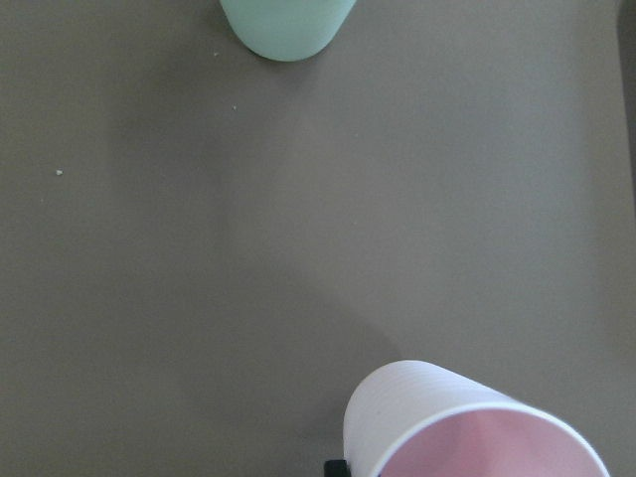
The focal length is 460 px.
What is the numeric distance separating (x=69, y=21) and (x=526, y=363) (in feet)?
0.932

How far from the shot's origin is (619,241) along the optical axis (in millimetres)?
250

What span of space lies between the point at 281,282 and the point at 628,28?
0.782ft

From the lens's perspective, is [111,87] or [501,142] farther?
[501,142]

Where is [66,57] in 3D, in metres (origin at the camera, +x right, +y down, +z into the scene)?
(-0.120, -0.088, 0.219)

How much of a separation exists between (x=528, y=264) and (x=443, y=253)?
0.152 ft

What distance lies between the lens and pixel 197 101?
226mm

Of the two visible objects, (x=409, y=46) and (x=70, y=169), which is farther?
(x=409, y=46)

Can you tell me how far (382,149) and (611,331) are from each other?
0.157 meters

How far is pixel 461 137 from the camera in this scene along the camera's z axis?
241 mm

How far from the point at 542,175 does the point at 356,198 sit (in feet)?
0.333

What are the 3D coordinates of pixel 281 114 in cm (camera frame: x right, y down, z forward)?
(-1.8, -6.3, 23.1)

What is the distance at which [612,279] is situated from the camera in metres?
0.248

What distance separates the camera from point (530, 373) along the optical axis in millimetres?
240

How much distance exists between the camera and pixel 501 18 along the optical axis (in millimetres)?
247

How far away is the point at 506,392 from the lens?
238 mm

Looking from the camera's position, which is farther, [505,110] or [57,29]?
[505,110]

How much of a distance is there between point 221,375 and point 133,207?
3.56 inches

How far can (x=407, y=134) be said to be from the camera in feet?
0.781

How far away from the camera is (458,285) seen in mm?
238

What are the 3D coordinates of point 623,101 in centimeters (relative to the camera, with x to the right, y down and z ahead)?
(16.8, -7.7, 25.4)
